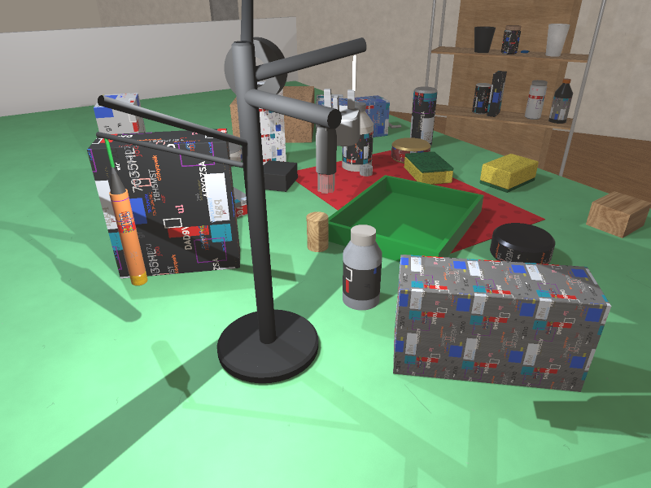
The range from the camera to the surface at x=407, y=311 is 46.1 centimeters.
Of the tray located at x=408, y=217 and the box located at x=497, y=321, the camera is closer to the box.
From the viewpoint of this photo, the cylinder located at x=317, y=231 is 70.6 centimeters away.
